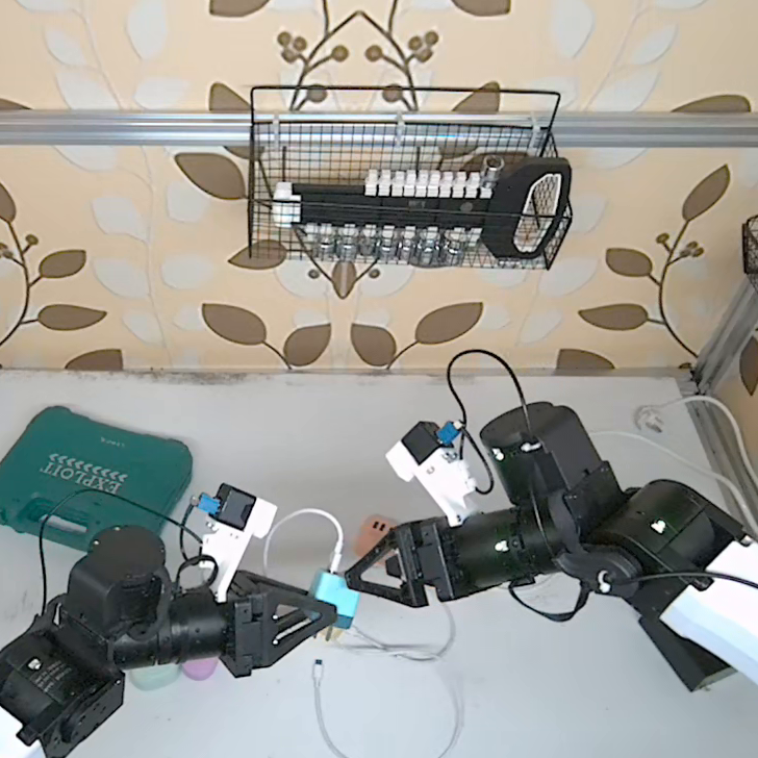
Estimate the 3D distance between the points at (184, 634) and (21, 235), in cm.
71.8
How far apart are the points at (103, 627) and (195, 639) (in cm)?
8.8
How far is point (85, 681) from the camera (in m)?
0.541
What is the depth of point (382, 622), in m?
0.952
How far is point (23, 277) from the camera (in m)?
1.128
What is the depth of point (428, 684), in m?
0.899
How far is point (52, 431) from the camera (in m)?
1.104
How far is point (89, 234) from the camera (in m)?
1.066
